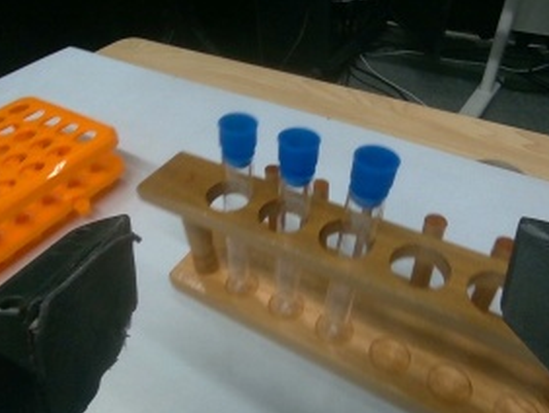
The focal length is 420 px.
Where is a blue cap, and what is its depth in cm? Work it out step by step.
Location: (298, 139)
Endpoints: (299, 129), (299, 186)
Apparent span = 186 - 129 = 57 px
Real span: about 2.2 cm
Distance from the camera = focal length * real span / apparent span = 420 * 2.2 / 57 = 16.2 cm
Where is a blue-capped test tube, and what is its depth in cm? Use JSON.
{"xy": [374, 166], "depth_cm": 14.5}
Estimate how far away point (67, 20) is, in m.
1.30
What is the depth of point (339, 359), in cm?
21.2
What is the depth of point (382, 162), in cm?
14.7
